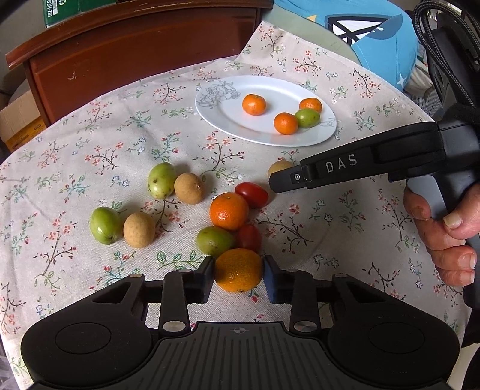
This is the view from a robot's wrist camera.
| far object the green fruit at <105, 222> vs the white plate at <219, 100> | the white plate |
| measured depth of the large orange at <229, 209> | 0.18 m |
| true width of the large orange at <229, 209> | 0.03 m |
